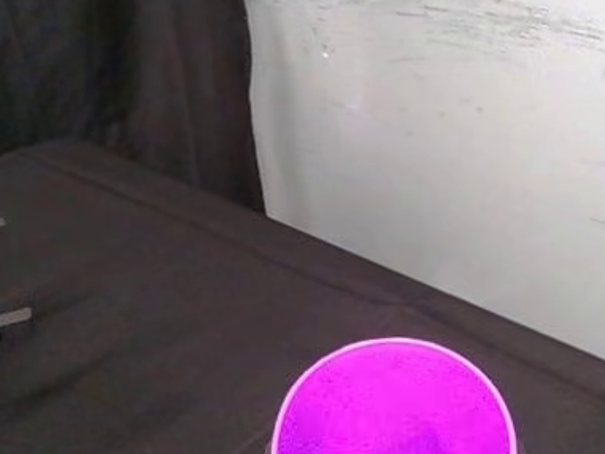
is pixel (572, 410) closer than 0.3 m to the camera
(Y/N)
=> N
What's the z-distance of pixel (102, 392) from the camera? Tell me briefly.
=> From the lens, pixel (102, 392) is about 43.2 cm away.
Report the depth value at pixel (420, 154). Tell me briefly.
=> From the viewpoint of this photo, pixel (420, 154) is 79.9 cm away.
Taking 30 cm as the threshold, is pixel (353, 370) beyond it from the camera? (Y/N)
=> N
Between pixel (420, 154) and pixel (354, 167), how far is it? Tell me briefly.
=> Between pixel (354, 167) and pixel (420, 154), the distance is 12.5 cm.
